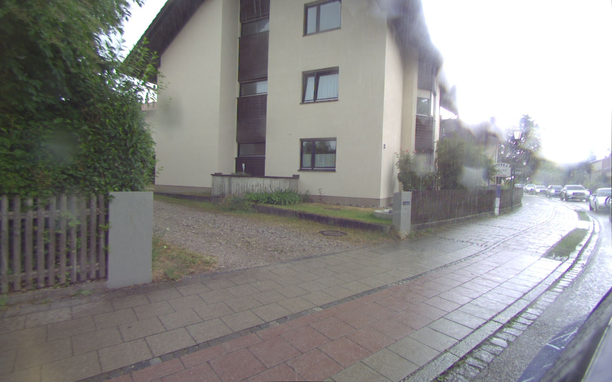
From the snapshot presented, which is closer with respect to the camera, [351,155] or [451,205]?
[451,205]

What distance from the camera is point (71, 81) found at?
12.7ft

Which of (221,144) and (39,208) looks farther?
(221,144)

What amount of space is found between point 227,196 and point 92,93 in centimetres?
764

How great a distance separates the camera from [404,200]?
26.0 feet

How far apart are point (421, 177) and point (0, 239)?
43.5 feet

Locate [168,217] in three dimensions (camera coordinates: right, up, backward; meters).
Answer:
(-3.78, -0.82, -8.95)

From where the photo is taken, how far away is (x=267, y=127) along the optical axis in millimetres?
15088

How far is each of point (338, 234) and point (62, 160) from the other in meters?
5.62

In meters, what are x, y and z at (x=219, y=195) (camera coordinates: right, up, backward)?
(-3.25, -0.30, -12.40)

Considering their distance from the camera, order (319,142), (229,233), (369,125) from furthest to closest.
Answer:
(319,142)
(369,125)
(229,233)

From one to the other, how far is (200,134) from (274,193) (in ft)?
18.5

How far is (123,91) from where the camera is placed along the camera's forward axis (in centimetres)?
426

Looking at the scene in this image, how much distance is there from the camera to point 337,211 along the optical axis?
393 inches

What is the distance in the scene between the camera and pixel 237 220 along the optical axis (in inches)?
361

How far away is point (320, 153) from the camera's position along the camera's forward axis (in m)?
14.1

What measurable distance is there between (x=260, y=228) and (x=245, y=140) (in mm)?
8543

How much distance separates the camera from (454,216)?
1017 cm

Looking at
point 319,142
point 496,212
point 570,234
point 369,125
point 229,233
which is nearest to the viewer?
point 229,233

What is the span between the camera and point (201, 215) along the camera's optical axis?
31.8ft

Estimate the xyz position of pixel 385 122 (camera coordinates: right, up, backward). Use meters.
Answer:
(3.35, 2.53, -12.70)

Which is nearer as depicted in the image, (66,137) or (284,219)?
(66,137)

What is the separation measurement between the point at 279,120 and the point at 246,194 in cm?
455
